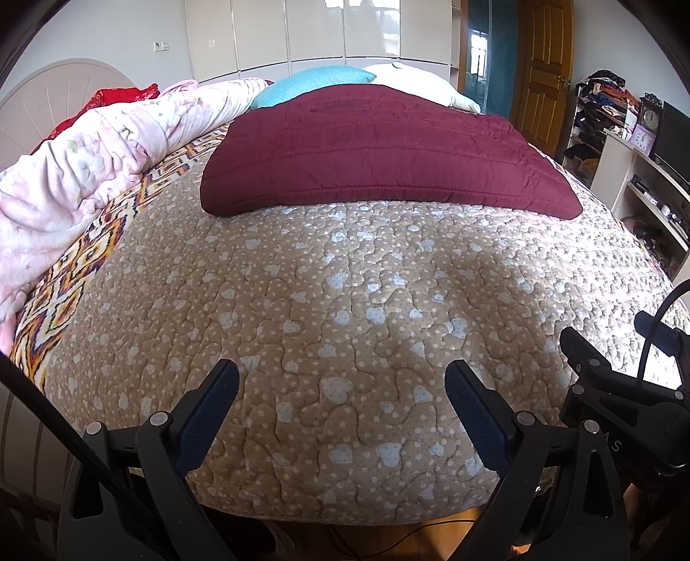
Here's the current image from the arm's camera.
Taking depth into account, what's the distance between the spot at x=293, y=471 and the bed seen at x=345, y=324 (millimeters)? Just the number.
104
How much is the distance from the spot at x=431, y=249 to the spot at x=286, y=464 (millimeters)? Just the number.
209
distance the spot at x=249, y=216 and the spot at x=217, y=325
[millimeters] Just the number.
157
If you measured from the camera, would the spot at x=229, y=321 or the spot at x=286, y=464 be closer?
spot at x=286, y=464
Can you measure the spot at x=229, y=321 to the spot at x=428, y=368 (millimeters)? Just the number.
147
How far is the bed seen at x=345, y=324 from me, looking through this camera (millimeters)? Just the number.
185
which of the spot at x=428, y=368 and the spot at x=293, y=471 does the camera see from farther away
spot at x=428, y=368
